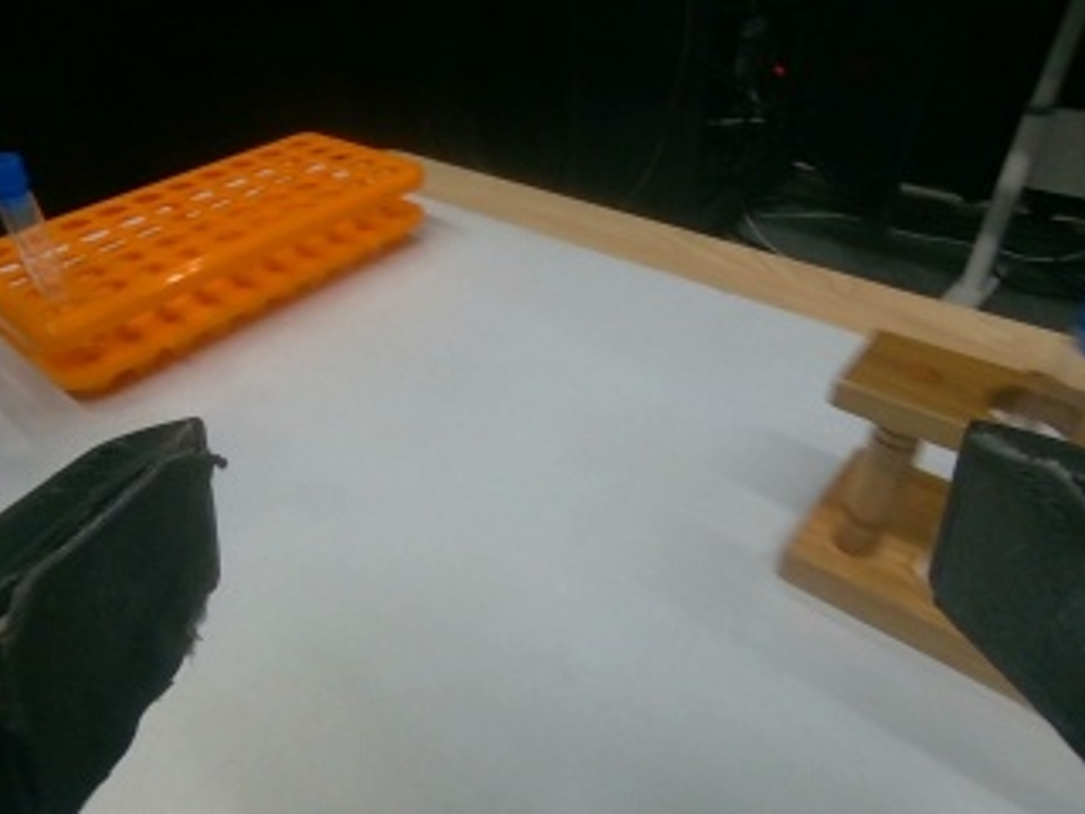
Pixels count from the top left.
The orange rack — depth? (in millimetres) Return JSON.

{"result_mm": 382}

Sanity check: how long is the orange rack really? (in millimetres) Return JSON.

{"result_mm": 238}

Find the distance between the test tube @ (1,164) and the camera. (in millimetres) Return JSON.

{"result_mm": 298}

